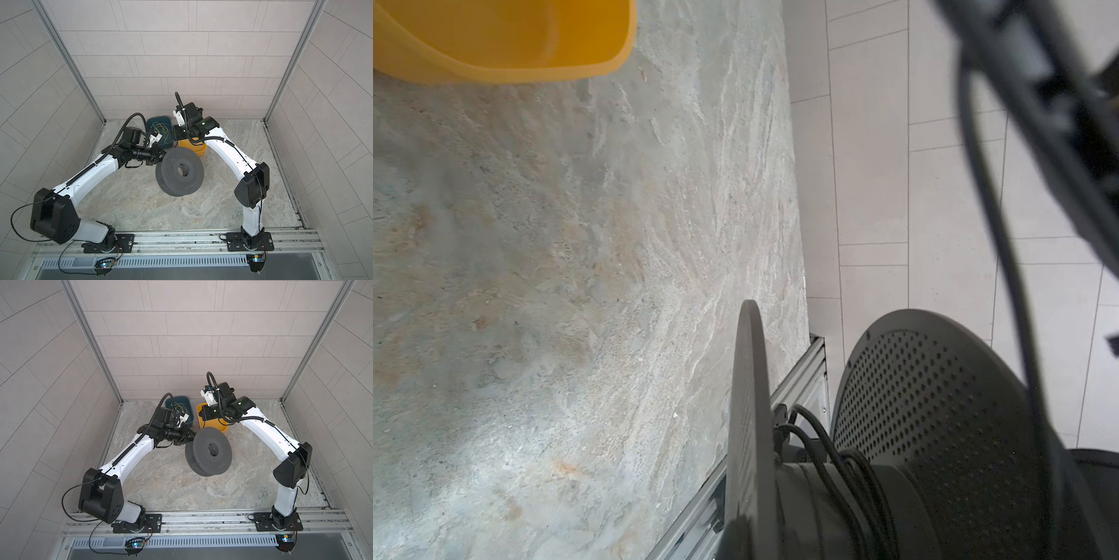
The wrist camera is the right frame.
Do you think the spot at pixel <629, 388> or the spot at pixel <521, 199> is closer to the camera?
Answer: The spot at pixel <521, 199>.
Which has the larger depth value, the spot at pixel <407, 156> or the spot at pixel <785, 302>?
Answer: The spot at pixel <785, 302>.
Is the spot at pixel <733, 531> in excess of 200 millimetres from the lens? Write 1 for yes and 0 for no.
Answer: 0
